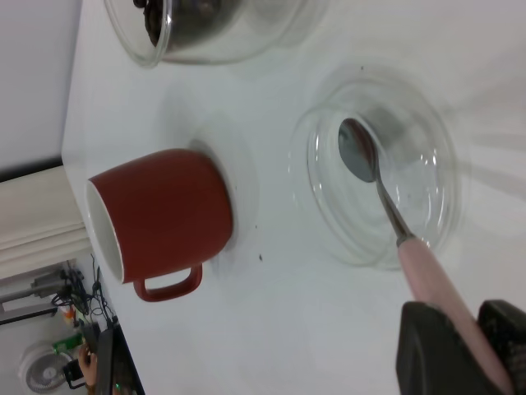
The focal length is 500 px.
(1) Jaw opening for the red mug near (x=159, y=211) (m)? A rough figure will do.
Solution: roughly 0.11 m
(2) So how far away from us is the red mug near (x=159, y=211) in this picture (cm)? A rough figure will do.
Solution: roughly 34 cm
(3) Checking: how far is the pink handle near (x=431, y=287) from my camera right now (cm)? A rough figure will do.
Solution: roughly 13 cm
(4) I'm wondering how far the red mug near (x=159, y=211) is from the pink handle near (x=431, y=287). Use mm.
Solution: roughly 240 mm
